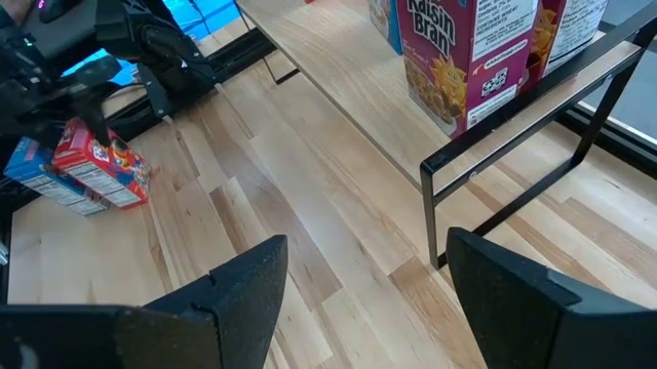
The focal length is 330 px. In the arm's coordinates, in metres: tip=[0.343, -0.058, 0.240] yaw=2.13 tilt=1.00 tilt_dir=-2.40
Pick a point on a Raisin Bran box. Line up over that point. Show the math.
Raisin Bran box: at (466, 36)
Where the gripper would land: (421, 355)
Gap right in the picture ≈ 0.054 m
Gap up in the picture ≈ 0.103 m
Picture right, in the arm's axes = (cos(yaw), sin(yaw)) = (cos(2.13), sin(2.13)) = (-0.531, 0.848)
Picture up, in the arm's axes = (-sin(yaw), cos(yaw)) = (-0.848, -0.531)
Move = gap right · picture right + gap up · picture up = 0.054 · (-0.531, 0.848) + 0.103 · (-0.848, -0.531) = (-0.116, -0.009) m
Target = tip + move = (0.343, -0.058) + (-0.116, -0.009) = (0.227, -0.067) m
Length of the move = √((-0.116)² + (-0.009)²) = 0.116 m
Lined up to begin with (within 0.02 m)? 0.116 ≥ 0.02, so no
